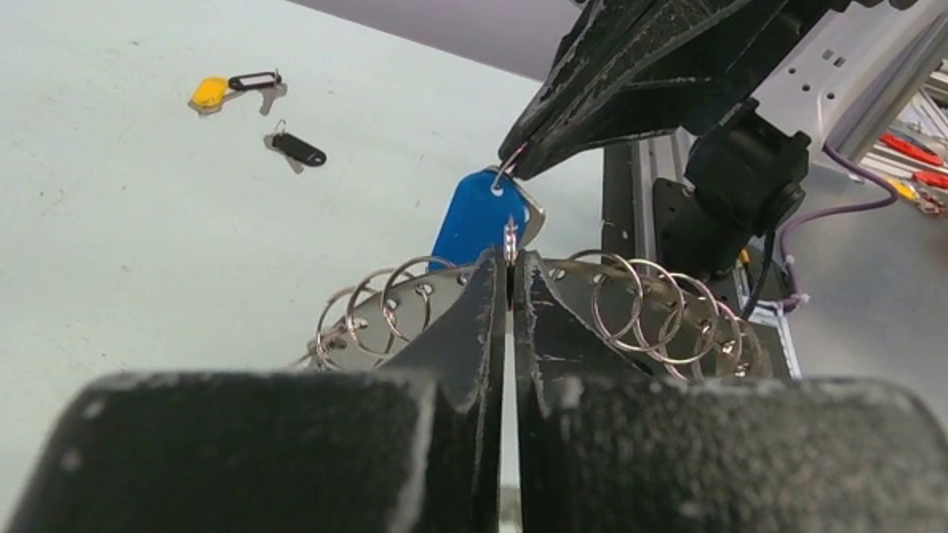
the blue tag lateral offset relative to the gripper (metres; use signs: + is right)	-0.008
gripper advance needed to reach the blue tag (metres)	0.026
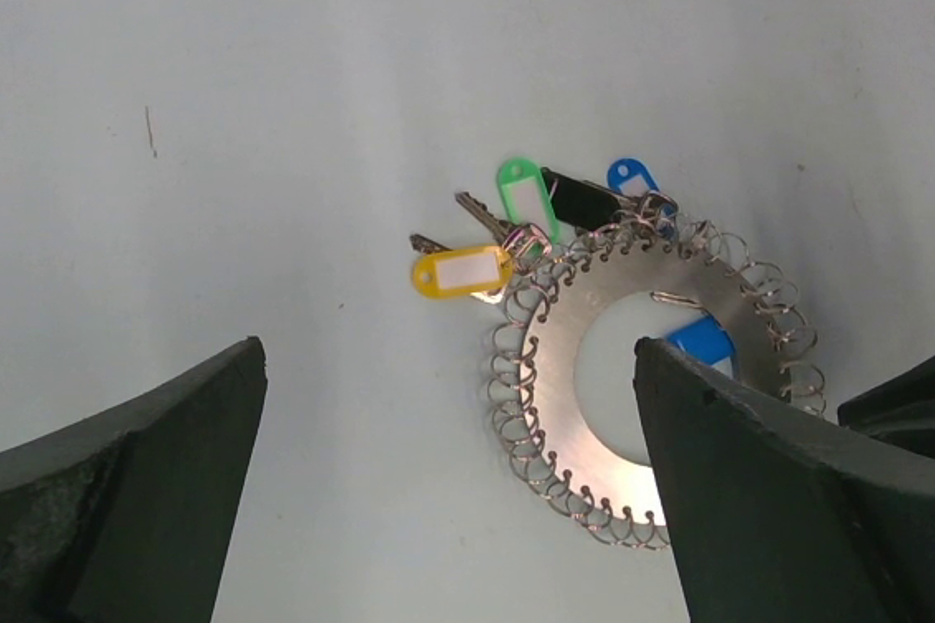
the green-tagged key at (524, 194) lateral offset relative to the gripper (metres; count right as positive)	+0.038
gripper advance needed to reach the green-tagged key at (524, 194) (metres)	0.164
